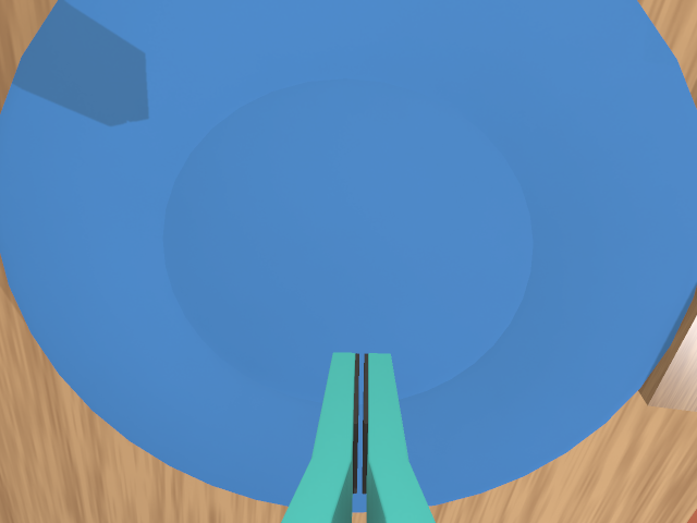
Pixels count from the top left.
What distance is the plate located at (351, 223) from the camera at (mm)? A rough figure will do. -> I'd estimate 181 millimetres.
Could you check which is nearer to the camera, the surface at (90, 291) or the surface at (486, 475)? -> The surface at (90, 291) is closer.
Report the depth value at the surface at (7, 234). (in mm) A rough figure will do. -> 170 millimetres from the camera.
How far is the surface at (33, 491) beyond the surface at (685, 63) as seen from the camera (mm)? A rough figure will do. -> It's 105 millimetres farther away.
